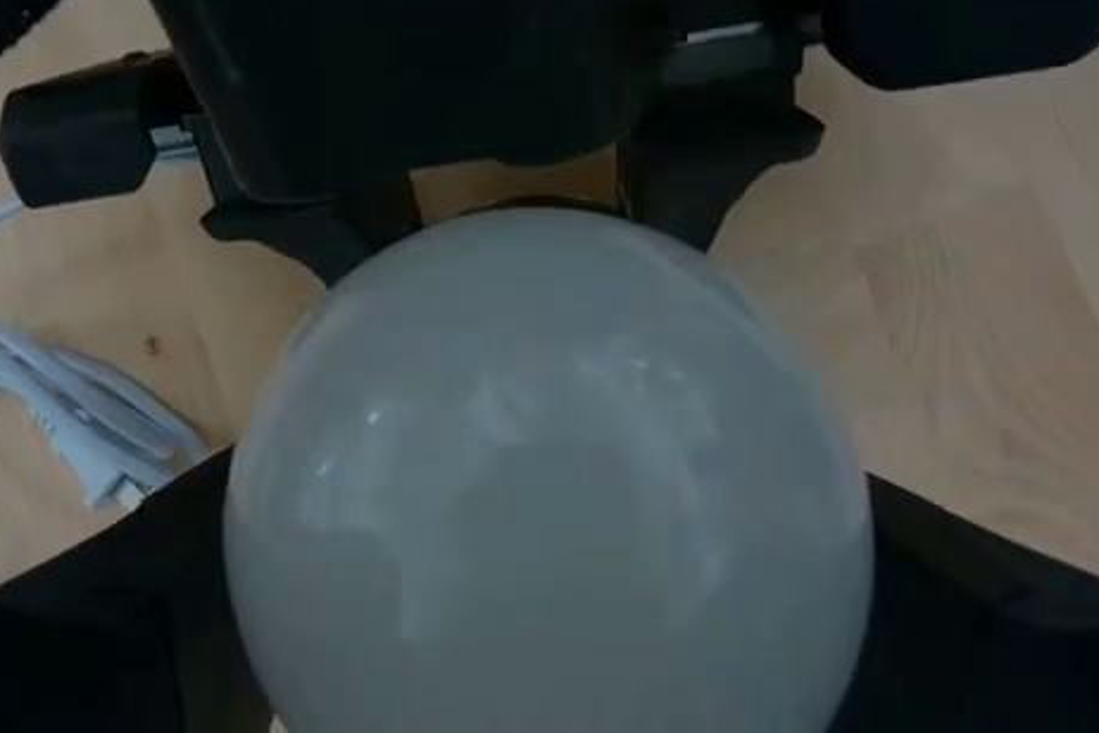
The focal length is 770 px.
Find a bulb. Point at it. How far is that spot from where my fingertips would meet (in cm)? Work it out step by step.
Where the fingertips would meet: pixel (517, 446), depth ~ 11.0 cm
Bulb: pixel (548, 543), depth ~ 6.1 cm
Ahead = object depth - fingertip depth = 6.1 - 11.0 = -4.9 cm
Right of the fingertips ~ -0.2 cm
Down from the fingertips ~ -0.1 cm
Straight-line distance = sqrt(ahead**2 + right**2 + down**2) = sqrt((-4.9)**2 + (-0.2)**2 + (-0.1)**2) = 4.9 cm
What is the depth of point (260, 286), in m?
0.230
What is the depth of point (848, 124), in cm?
19.4
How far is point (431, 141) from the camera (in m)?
0.084
